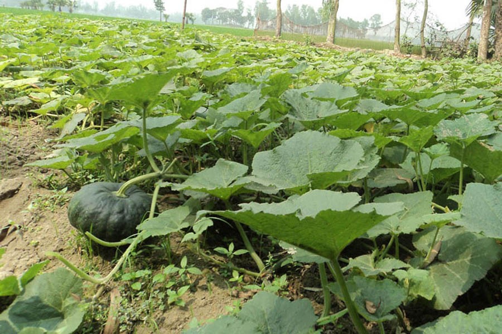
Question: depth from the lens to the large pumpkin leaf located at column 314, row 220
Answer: 0.94 m

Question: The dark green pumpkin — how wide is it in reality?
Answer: 0.23 m

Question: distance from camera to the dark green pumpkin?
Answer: 1.56 m

